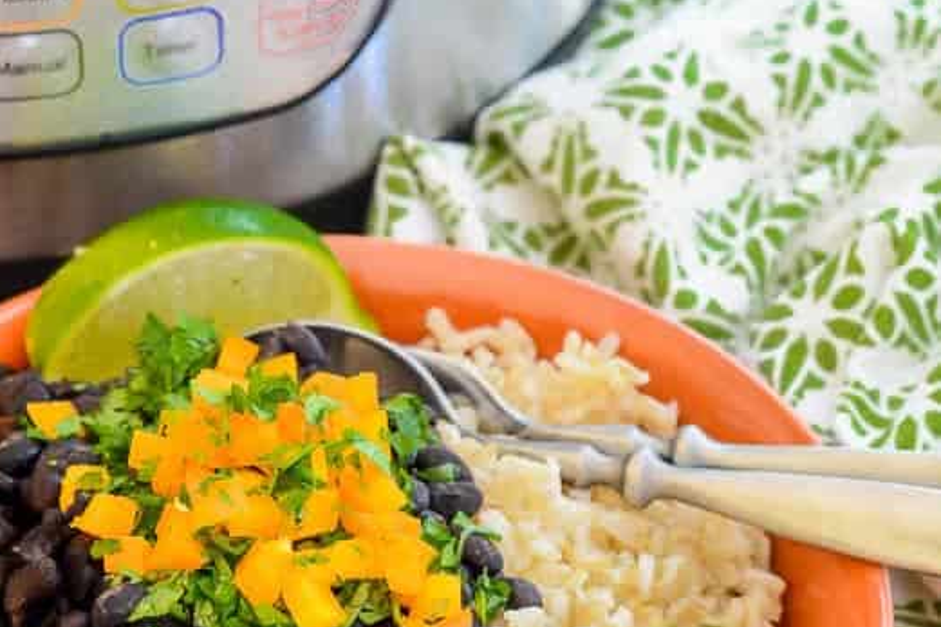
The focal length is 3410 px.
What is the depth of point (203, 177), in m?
0.670
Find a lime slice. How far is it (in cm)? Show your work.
Pixel: (183, 280)
Edges: (31, 317), (327, 252)
Apparent size = √((327 - 31)² + (317 - 252)²) = 303 px
Physical size ≈ 5.7 cm
Depth = focal length · physical size / apparent size = 3410 · 5.7 / 303 = 64.1 cm
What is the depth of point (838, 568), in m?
0.589
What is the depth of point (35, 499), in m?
0.584
